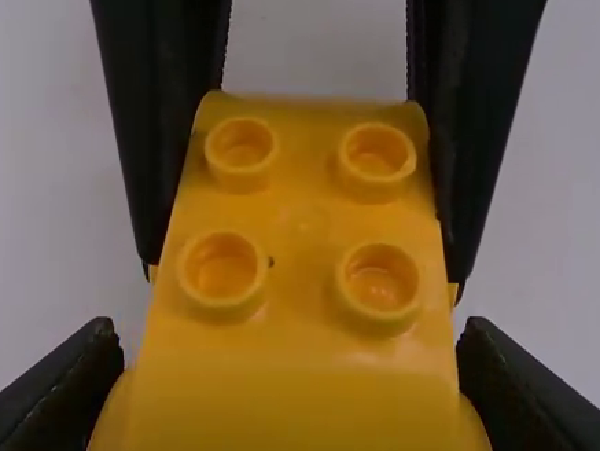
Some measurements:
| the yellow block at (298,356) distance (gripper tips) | 3.8 cm |
